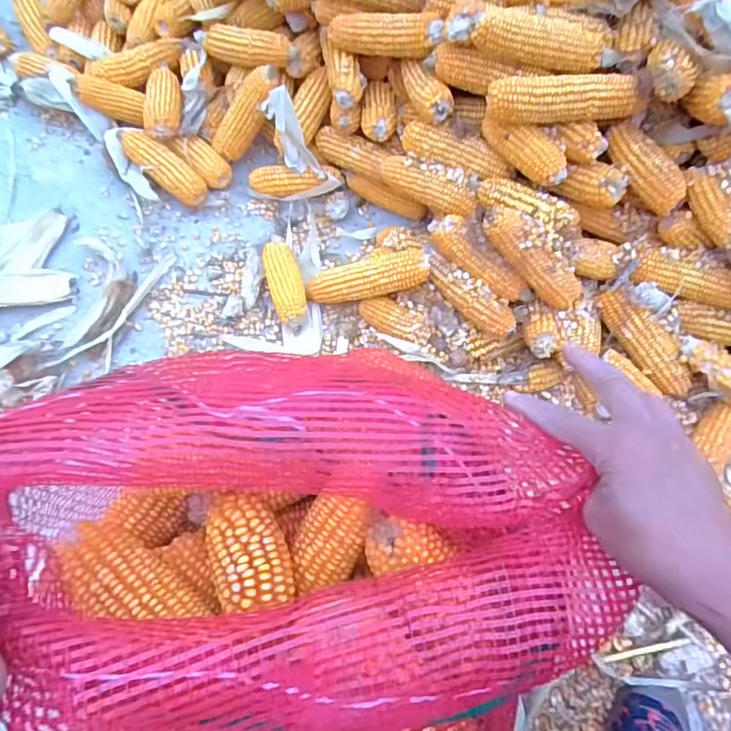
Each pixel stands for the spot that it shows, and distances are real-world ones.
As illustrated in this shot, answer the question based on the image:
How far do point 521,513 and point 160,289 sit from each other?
619 millimetres

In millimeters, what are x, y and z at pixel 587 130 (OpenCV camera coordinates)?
(245, -259, 592)

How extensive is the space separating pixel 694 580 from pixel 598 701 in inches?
17.40

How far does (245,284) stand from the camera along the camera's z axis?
747 mm

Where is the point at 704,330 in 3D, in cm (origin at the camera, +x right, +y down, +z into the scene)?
(40.3, -4.1, 63.8)

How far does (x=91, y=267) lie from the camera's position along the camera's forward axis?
754 millimetres

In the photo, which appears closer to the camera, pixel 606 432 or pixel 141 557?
pixel 606 432

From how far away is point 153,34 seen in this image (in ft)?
2.575

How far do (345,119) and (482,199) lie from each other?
218 mm

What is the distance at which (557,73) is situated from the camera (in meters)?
0.588

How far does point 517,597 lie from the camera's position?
0.271 metres

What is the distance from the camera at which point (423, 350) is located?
0.714 m

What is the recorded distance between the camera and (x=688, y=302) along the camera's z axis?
63.2 centimetres

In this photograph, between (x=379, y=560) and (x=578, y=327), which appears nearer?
(x=379, y=560)

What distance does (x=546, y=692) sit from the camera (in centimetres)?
59.9

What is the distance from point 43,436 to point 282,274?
0.490 metres

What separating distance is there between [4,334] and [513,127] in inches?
27.31

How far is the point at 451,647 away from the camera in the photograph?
252mm

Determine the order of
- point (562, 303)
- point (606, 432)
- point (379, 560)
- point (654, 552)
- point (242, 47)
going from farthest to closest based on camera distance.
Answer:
point (242, 47) → point (562, 303) → point (379, 560) → point (606, 432) → point (654, 552)

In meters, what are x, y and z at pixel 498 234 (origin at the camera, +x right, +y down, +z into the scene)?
(0.155, -0.152, 0.626)

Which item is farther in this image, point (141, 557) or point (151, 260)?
point (151, 260)

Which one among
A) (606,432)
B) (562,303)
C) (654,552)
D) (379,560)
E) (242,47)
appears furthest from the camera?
(242,47)

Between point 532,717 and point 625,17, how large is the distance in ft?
2.536
